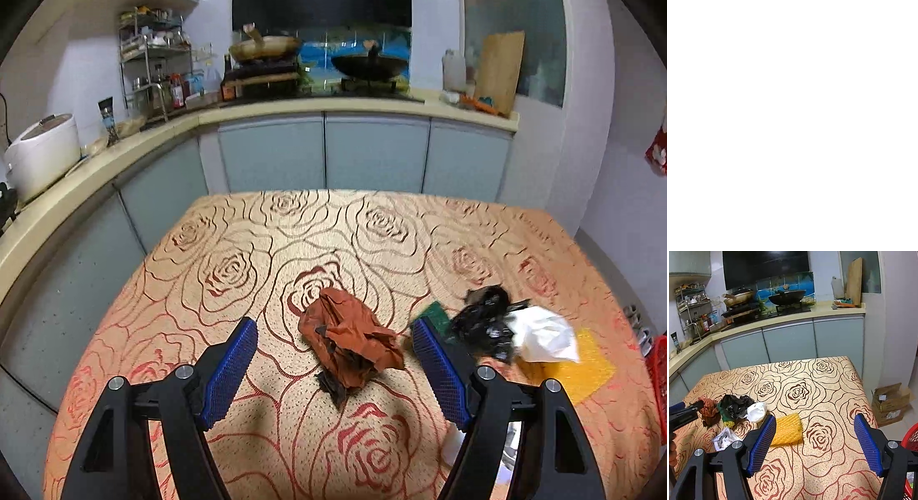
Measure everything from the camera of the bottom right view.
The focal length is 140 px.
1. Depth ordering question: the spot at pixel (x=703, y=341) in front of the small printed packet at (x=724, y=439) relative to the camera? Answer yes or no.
no
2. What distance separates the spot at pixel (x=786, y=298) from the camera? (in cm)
99.9
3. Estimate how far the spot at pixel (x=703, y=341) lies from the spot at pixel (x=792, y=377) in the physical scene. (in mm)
899
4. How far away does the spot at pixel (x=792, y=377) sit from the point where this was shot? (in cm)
43.1
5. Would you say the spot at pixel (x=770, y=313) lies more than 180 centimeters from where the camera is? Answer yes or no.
no
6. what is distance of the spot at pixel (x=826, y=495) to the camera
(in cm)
14.6
